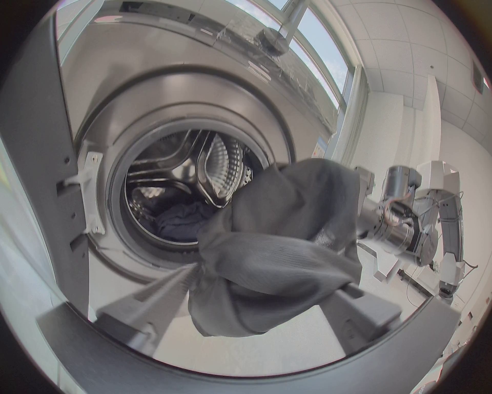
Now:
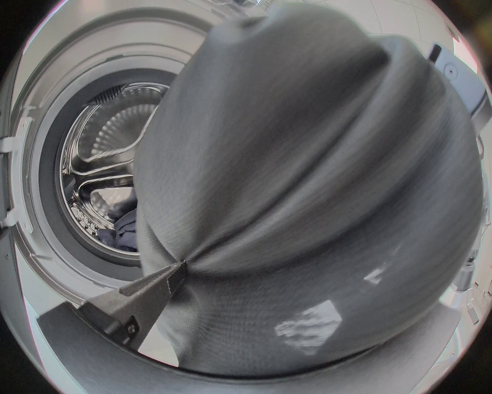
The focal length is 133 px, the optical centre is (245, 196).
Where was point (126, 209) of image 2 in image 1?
[163, 204]
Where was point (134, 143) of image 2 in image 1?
[172, 155]
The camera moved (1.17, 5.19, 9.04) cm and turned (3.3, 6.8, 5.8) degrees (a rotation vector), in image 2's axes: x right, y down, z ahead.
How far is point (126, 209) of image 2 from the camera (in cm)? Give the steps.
Match in image 1: (163, 204)
Lens distortion: too large to triangulate
Estimated depth ≈ 32.3 cm
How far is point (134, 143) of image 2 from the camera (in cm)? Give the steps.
Match in image 1: (172, 155)
Lens distortion: too large to triangulate
Estimated depth ≈ 28.4 cm
